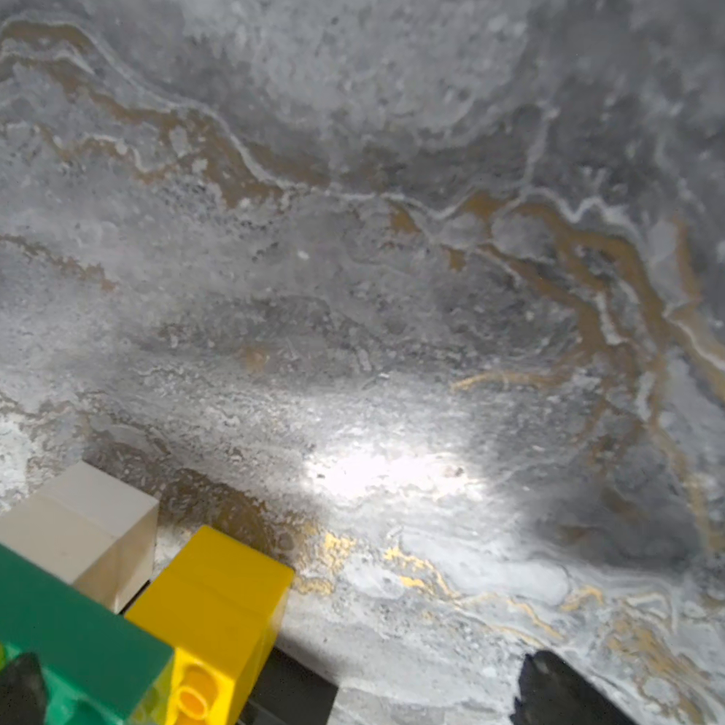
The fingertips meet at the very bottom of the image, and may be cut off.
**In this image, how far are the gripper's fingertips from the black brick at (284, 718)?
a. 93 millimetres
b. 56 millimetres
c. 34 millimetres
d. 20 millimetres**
b.

